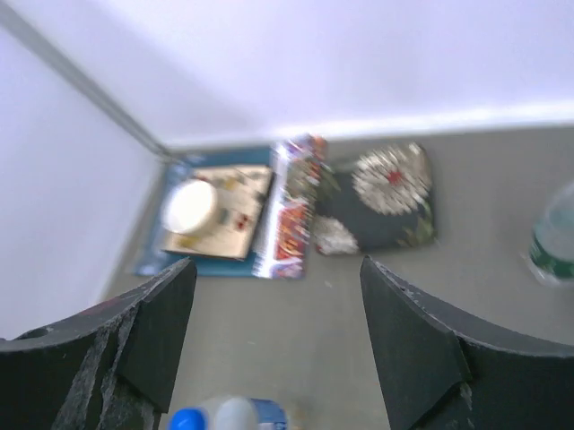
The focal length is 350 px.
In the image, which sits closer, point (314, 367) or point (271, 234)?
point (314, 367)

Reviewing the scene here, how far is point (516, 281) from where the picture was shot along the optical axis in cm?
46.7

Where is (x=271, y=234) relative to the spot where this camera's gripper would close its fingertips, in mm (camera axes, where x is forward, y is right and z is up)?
(515, -26, -11)

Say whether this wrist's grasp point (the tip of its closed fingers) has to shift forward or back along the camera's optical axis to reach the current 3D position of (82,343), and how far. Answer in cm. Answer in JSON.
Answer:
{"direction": "back", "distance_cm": 8.3}

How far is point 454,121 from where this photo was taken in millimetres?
625

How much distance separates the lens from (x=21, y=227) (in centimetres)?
69.7

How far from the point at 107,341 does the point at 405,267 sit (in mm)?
515

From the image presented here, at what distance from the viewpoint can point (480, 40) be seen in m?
0.495

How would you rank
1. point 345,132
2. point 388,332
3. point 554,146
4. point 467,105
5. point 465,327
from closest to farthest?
point 465,327 < point 388,332 < point 554,146 < point 467,105 < point 345,132

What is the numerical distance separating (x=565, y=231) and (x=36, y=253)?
2.893 ft

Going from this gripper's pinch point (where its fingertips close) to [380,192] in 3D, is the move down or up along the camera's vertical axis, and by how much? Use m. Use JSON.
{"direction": "up", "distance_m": 0.064}

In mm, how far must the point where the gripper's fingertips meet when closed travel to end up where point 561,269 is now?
386

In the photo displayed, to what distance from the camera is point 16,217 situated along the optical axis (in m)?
0.689

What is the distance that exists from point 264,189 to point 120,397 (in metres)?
0.632

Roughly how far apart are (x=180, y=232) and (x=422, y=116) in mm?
502

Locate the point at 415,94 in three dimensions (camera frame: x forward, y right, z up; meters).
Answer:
(0.607, 0.224, 0.215)

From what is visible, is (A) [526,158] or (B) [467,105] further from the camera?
(B) [467,105]

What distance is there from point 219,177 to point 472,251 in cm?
51.8

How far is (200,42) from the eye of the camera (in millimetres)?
622

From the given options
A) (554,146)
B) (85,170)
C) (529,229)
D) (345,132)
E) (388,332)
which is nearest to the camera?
(388,332)

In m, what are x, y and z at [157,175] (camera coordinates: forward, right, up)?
(0.910, -0.336, 0.111)

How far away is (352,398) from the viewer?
48.1 centimetres

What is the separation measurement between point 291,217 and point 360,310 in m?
0.215

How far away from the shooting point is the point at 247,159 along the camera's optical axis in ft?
2.581

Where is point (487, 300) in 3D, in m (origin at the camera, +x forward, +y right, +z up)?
(0.470, 0.271, -0.112)

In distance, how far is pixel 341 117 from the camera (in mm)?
702

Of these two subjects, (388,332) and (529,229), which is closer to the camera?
(388,332)
